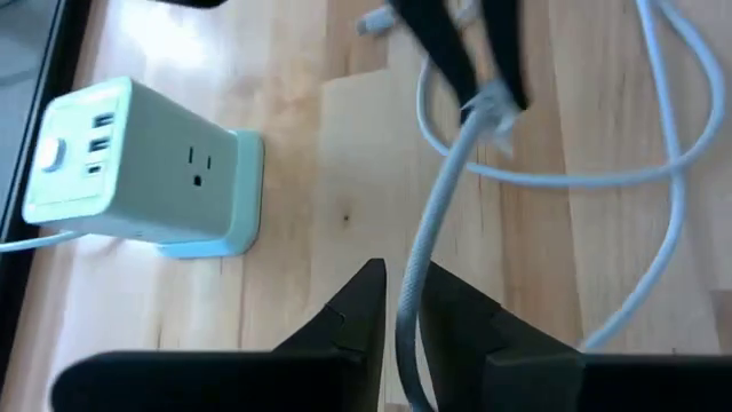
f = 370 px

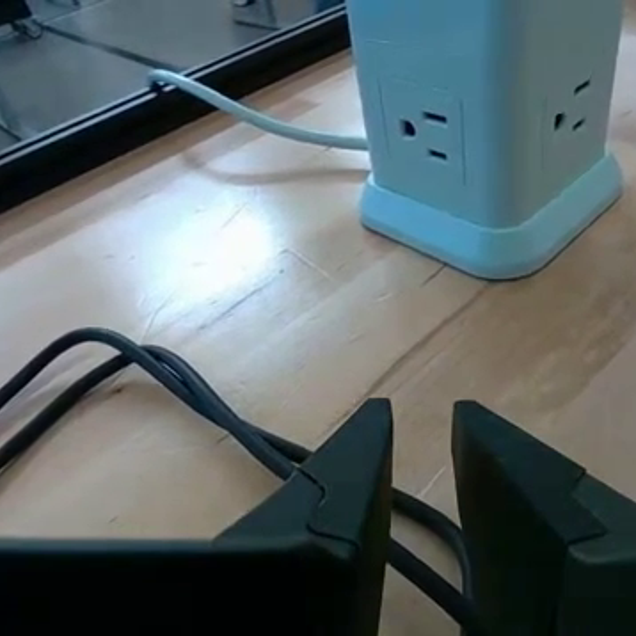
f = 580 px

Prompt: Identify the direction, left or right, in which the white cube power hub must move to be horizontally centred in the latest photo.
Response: left

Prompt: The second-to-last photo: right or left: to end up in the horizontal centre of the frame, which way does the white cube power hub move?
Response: right

